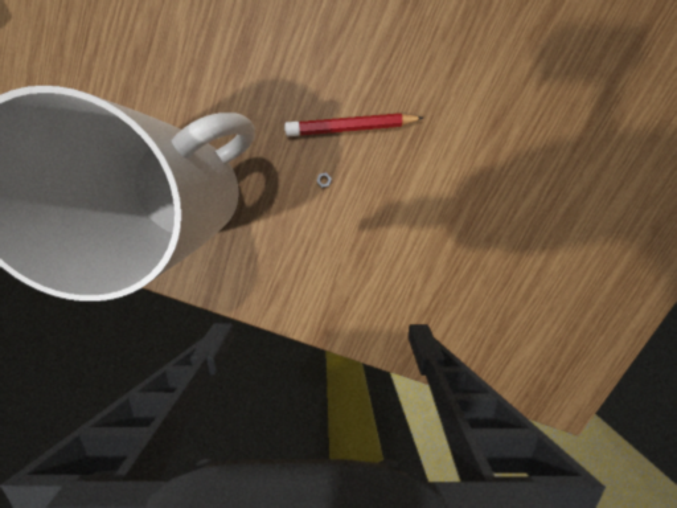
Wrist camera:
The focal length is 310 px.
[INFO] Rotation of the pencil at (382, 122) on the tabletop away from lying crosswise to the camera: 5 degrees
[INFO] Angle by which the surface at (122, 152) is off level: 86 degrees
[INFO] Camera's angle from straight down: 15 degrees
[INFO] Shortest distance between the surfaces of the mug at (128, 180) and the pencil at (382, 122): 0.030 metres
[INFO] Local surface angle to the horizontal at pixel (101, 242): 88 degrees
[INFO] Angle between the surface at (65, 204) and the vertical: 2 degrees
